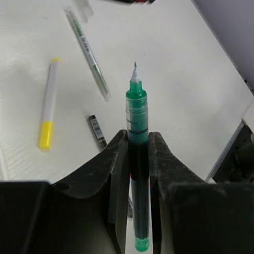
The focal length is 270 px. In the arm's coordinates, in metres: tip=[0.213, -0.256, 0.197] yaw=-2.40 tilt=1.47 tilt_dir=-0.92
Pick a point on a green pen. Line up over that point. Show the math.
Green pen: pixel (137, 106)
Going straight down, the gripper lands at: (31, 198)
Gap right in the image ≈ -0.021 m (measured in the arm's xy plane; from this camera angle, the point appears right of the landing spot)
Gap up in the image ≈ -0.002 m
Image right, in the arm's axes = (cos(yaw), sin(yaw)) = (cos(-2.40), sin(-2.40)) = (-0.737, -0.675)
Image up, in the arm's axes = (-sin(yaw), cos(yaw)) = (0.675, -0.737)
Move = gap right × image right + gap up × image up = -0.021 × (-0.737, -0.675) + (-0.002) × (0.675, -0.737) = (0.014, 0.016) m
Target = tip + move = (0.213, -0.256) + (0.014, 0.016) = (0.227, -0.240) m
Length of the move = √(0.014² + 0.016²) = 0.021 m
Lined up before the move (within 0.02 m)? 0.021 ≥ 0.02, so no
